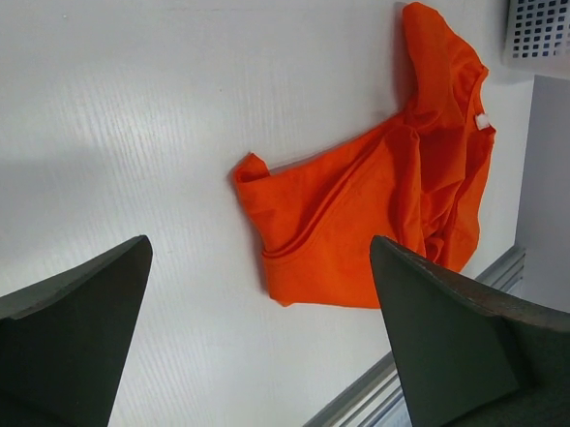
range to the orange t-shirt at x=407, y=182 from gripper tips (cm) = 32.0
